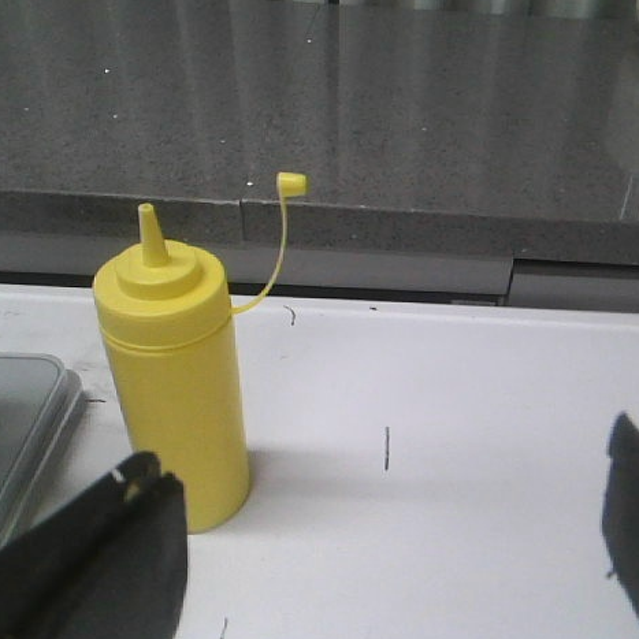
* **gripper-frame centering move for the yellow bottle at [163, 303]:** Left: 100 millimeters, down: 32 millimeters.
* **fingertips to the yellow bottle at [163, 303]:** 214 millimeters.
